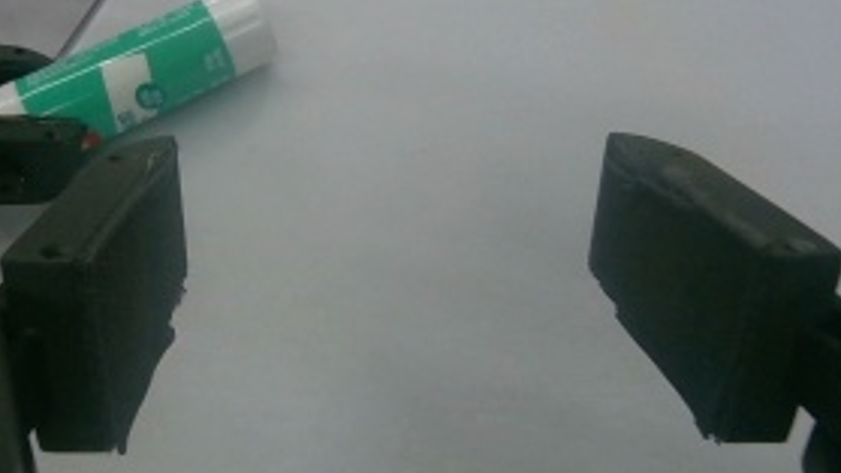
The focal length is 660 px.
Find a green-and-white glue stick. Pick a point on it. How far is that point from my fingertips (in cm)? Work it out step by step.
Where the fingertips would meet: pixel (394, 221), depth: about 11.2 cm
Green-and-white glue stick: pixel (176, 55), depth: about 18.6 cm
Forward = object depth - fingertip depth = 18.6 - 11.2 = 7.4 cm
Right of the fingertips: about -5.6 cm
Down from the fingertips: about -4.3 cm
Distance = sqrt(forward^2 + right^2 + down^2) = sqrt(7.4^2 + (-5.6)^2 + (-4.3)^2) = 10.2 cm
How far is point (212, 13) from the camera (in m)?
0.189
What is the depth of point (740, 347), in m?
0.072
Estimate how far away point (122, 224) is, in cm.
7.7
